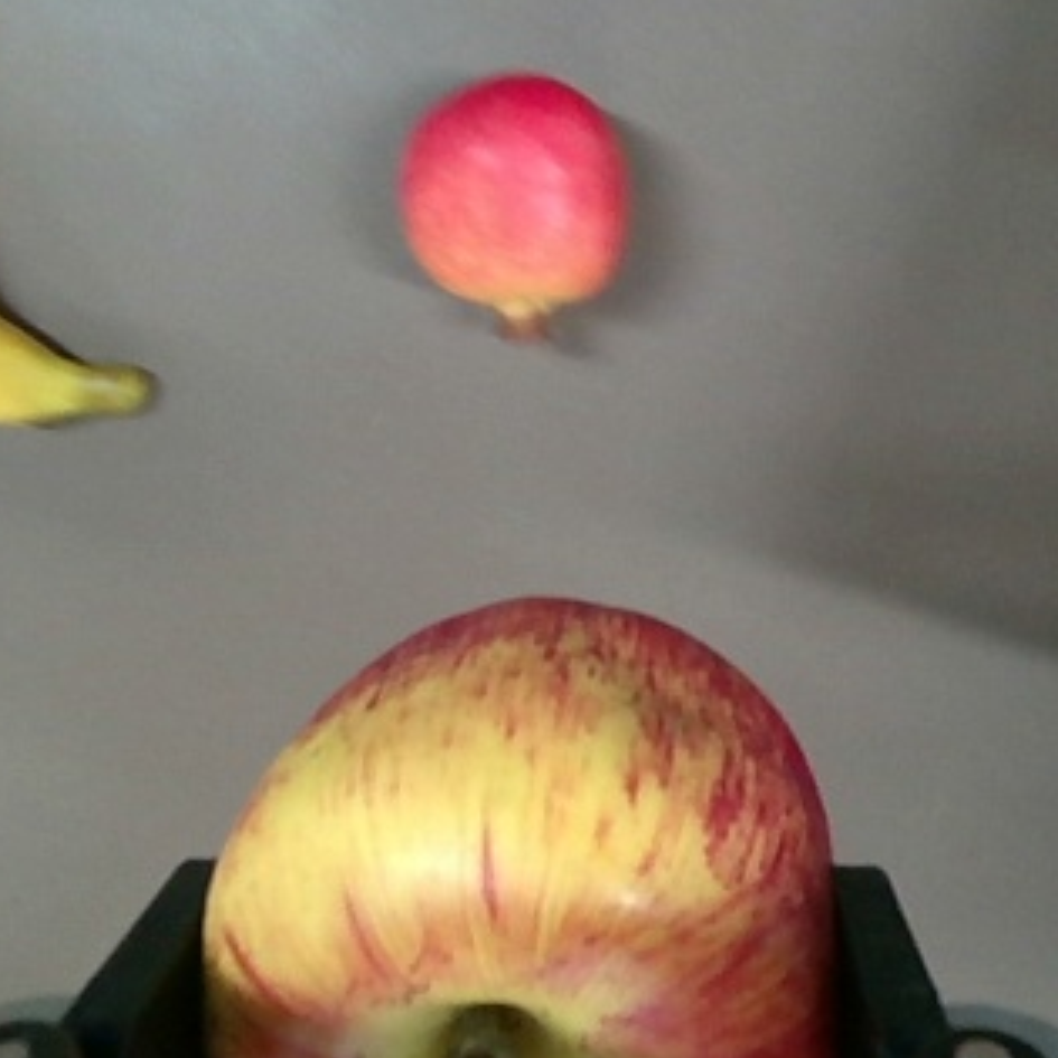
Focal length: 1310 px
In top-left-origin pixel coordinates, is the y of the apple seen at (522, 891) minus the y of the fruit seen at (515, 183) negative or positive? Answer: positive
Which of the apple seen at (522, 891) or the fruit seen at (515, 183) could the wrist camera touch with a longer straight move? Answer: the fruit
